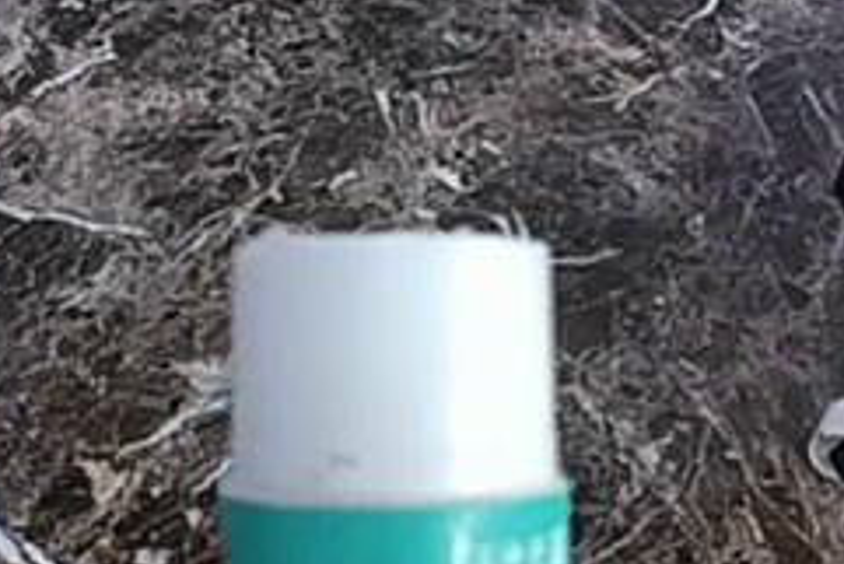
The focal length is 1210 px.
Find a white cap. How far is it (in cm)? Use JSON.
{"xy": [393, 355], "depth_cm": 7.3}
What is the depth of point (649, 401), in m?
0.450
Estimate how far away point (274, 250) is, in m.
0.077
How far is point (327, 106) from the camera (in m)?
0.487
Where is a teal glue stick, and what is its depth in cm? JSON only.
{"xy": [393, 499], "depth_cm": 7.1}
